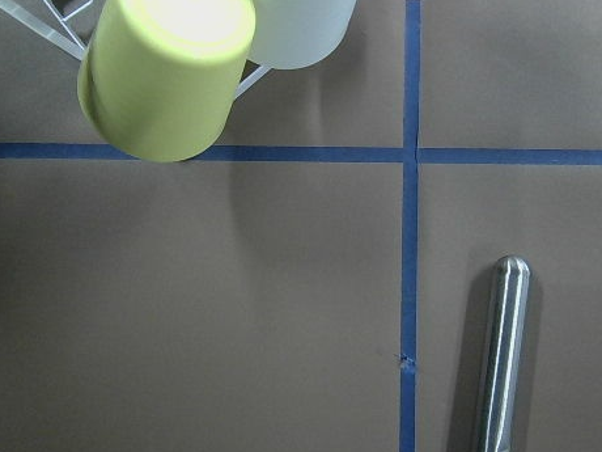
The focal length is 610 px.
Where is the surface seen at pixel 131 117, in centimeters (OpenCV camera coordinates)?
(-7.6, -4.9, 27.7)

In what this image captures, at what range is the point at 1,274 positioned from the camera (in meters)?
0.40

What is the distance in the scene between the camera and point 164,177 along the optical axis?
0.40 meters

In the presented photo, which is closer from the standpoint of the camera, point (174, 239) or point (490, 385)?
point (490, 385)

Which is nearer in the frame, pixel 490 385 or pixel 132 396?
pixel 490 385

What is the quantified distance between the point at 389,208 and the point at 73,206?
204 millimetres

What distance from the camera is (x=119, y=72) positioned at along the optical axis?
0.849 ft

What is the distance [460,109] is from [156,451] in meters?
0.29

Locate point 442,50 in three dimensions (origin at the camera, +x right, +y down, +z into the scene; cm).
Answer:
(9.1, -11.3, 38.9)

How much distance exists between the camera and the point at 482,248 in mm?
386

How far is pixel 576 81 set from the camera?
383mm

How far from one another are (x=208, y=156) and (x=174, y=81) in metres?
0.15

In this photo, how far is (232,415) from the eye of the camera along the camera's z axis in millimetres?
394

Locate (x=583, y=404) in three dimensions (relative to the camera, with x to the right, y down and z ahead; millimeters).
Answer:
(181, 114, 381)

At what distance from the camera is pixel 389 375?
0.39 metres

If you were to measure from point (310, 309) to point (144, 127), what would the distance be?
0.550 feet

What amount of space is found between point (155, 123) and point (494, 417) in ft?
0.86

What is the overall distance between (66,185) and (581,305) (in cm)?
34.1

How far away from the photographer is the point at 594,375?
381mm

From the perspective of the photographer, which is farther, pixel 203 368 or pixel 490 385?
pixel 203 368

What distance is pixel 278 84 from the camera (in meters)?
0.40
